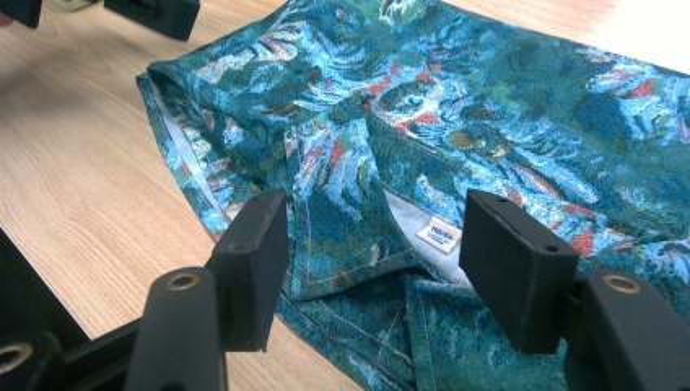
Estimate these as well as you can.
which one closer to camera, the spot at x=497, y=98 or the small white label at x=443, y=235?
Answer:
Pretty sure it's the small white label at x=443, y=235.
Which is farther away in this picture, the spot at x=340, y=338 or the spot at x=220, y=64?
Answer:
The spot at x=220, y=64 lies farther out.
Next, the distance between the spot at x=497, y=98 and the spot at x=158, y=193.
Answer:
19.0 cm or so.
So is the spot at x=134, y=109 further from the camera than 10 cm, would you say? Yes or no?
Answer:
yes
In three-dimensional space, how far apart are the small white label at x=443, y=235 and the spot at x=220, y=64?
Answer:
Best guess: 17.7 cm.
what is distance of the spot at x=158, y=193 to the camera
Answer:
It's roughly 17.5 cm from the lens.
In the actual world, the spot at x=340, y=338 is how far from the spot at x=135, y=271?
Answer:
About 9.2 cm apart.
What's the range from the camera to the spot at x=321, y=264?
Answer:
Roughly 14.3 cm from the viewpoint.
